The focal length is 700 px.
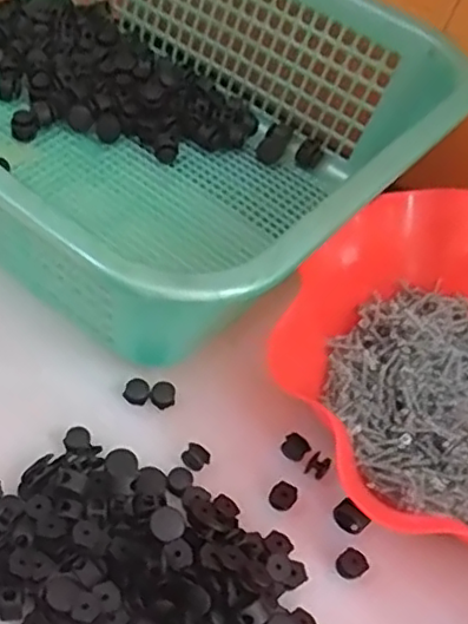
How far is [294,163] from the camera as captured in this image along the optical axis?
1.749 feet

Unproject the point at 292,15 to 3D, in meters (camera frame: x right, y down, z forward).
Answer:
(0.035, -0.193, 0.524)

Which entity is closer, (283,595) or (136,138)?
(283,595)

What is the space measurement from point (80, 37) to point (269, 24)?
0.463 feet

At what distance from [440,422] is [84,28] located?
0.400 meters

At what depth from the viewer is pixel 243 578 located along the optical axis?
301mm

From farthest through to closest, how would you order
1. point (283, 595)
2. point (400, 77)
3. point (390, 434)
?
point (400, 77)
point (390, 434)
point (283, 595)

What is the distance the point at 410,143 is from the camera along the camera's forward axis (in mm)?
398

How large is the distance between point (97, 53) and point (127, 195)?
0.134 metres

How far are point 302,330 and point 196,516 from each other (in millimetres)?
117

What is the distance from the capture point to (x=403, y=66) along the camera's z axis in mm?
490

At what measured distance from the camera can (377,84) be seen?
50.8 cm

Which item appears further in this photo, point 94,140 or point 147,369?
point 94,140

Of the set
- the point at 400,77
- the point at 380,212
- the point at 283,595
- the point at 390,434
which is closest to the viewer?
the point at 283,595

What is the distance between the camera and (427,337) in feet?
1.345

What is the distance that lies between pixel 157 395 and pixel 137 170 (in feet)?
0.613

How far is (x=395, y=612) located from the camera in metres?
0.332

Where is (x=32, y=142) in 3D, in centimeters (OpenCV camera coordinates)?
(-13.9, -11.4, 49.1)

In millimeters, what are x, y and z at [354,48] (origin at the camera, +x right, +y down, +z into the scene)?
(73, -165, 511)

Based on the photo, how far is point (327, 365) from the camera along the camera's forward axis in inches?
15.56

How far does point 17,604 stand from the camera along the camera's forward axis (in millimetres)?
282

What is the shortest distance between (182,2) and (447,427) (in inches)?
14.68
